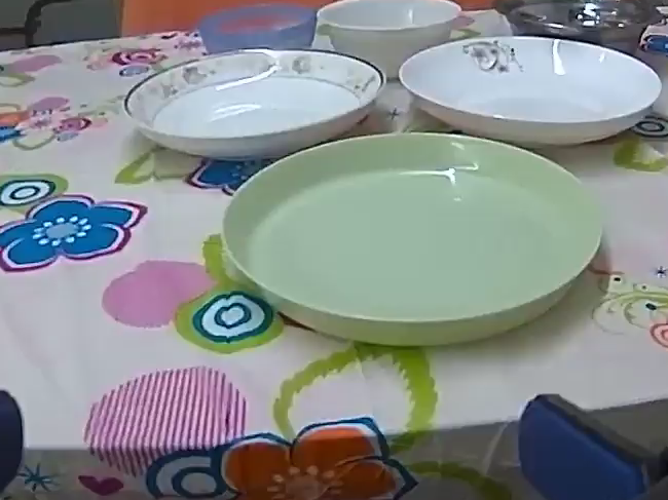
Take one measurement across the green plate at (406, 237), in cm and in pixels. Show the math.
Actual size ≈ 17.5 cm
Edges: (224, 239), (600, 239)
Size in pixels = 600 − 224 = 376 px
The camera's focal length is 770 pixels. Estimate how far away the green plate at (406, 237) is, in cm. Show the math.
Distance = focal length × actual size ÷ size in pixels = 770 × 17.5 ÷ 376 = 35.8 cm
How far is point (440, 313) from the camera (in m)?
0.313
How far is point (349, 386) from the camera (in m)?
0.279
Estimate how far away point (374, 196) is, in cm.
41.1
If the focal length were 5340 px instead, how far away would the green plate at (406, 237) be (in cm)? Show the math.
Distance = focal length × actual size ÷ size in pixels = 5340 × 17.5 ÷ 376 = 248.5 cm
